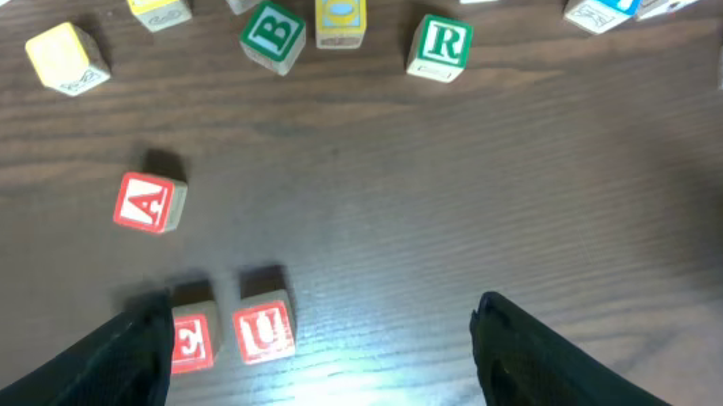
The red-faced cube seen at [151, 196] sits 25.4 centimetres from the camera.
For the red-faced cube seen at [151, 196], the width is 3.7 centimetres.
